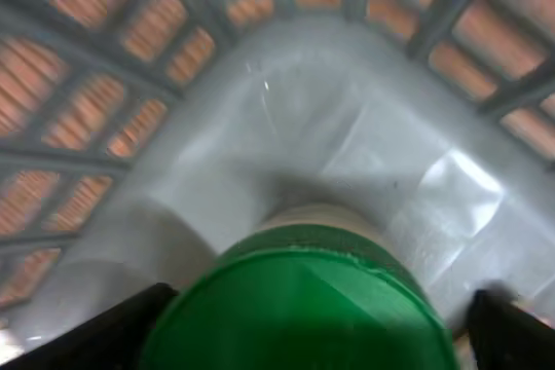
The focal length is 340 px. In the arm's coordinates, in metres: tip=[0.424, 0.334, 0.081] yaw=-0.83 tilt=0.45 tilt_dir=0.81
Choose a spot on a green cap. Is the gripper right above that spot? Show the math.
Green cap: pixel (300, 302)
Where the gripper would land: (318, 304)
Gap right in the image ≈ -0.002 m
Gap up in the image ≈ 0.013 m
Image right, in the arm's axes = (cos(yaw), sin(yaw)) = (cos(-0.83), sin(-0.83)) = (0.675, -0.738)
Image up, in the arm's axes = (-sin(yaw), cos(yaw)) = (0.738, 0.675)
Move = gap right · image right + gap up · image up = -0.002 · (0.675, -0.738) + 0.013 · (0.738, 0.675) = (0.008, 0.010) m
New position = tip + move = (0.424, 0.334) + (0.008, 0.010) = (0.432, 0.344) m
Length of the move = √(0.008² + 0.010²) = 0.013 m
Lined up (within 0.02 m)? 0.013 < 0.02, so yes
